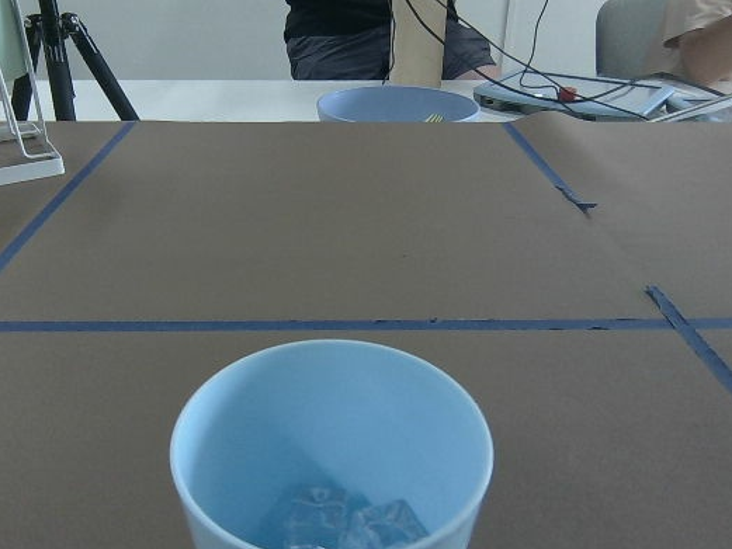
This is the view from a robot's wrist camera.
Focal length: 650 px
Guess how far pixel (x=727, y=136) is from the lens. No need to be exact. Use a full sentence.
The estimated depth of pixel (x=727, y=136) from the camera is 27 inches.
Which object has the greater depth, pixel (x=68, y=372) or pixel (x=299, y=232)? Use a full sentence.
Of pixel (x=68, y=372) and pixel (x=299, y=232), the one sitting further away is pixel (x=299, y=232).
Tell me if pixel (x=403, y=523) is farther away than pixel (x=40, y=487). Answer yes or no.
No.
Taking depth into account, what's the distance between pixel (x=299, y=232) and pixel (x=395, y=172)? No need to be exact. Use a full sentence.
The real-world distance between pixel (x=299, y=232) and pixel (x=395, y=172) is approximately 6 inches.
